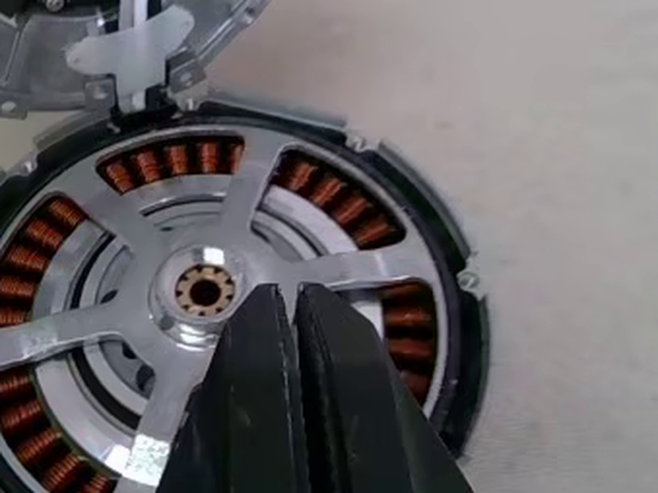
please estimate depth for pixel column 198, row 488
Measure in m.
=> 0.07 m.
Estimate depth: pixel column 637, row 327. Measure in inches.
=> 6 in.
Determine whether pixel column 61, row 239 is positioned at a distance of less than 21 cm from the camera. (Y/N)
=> Y.
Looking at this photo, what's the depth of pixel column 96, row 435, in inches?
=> 4 in.
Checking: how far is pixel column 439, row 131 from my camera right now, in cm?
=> 18 cm.
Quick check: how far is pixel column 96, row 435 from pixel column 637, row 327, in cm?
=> 11 cm.
